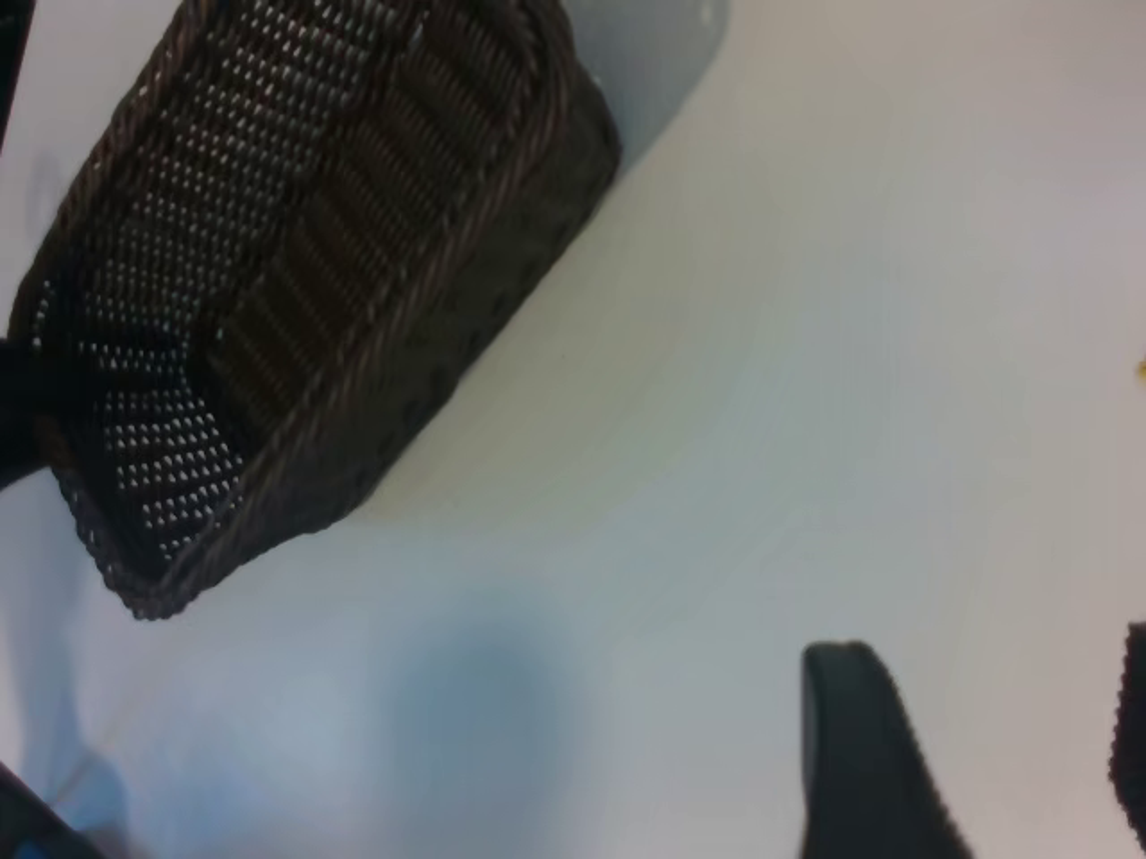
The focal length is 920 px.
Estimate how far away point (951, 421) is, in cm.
31.4
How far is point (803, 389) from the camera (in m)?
0.344
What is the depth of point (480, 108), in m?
0.419
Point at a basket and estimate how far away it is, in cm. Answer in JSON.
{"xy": [307, 289], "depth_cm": 47.0}
